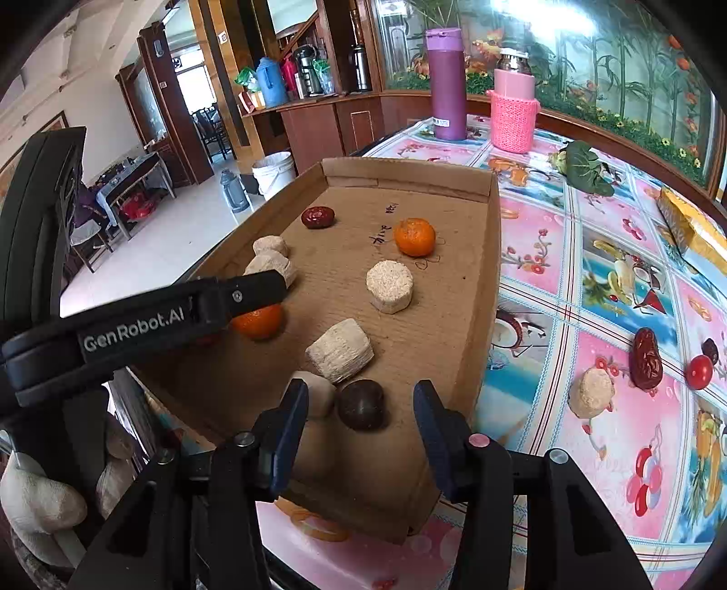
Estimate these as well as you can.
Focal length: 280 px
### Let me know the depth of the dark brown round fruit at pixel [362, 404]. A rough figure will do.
13 centimetres.

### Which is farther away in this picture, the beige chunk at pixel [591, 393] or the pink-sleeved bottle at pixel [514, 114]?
The pink-sleeved bottle.

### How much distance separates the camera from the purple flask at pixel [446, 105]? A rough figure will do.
36 centimetres.

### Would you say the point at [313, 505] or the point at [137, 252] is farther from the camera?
The point at [137, 252].

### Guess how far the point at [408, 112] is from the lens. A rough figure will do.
111 centimetres.

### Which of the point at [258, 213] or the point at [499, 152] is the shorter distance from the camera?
The point at [258, 213].

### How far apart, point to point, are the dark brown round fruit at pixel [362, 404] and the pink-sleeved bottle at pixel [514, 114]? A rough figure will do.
46 centimetres.

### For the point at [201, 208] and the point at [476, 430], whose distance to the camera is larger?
The point at [201, 208].

